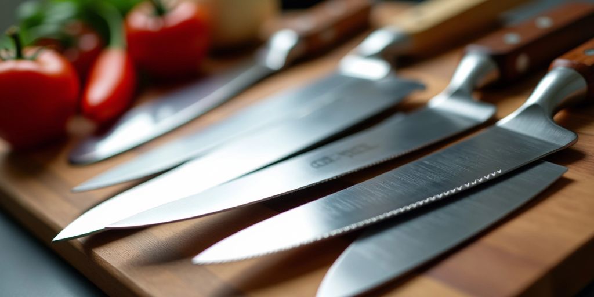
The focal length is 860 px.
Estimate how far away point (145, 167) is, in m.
0.43
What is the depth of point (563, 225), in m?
0.36
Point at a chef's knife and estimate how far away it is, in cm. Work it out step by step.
Pixel: (250, 151)
Edges: (57, 237), (414, 82)
Apparent size = sqrt((414 - 57)^2 + (237 - 82)^2) = 389 px
Real size: about 19.4 cm
Distance from the camera = focal length * real size / apparent size = 860 * 19.4 / 389 = 42.9 cm
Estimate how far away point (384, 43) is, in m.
0.52
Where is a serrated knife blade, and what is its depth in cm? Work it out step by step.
Pixel: (419, 177)
Edges: (194, 261), (586, 91)
Apparent size = sqrt((586 - 194)^2 + (261 - 91)^2) = 427 px
Real size: about 18.6 cm
Distance from the camera = focal length * real size / apparent size = 860 * 18.6 / 427 = 37.5 cm
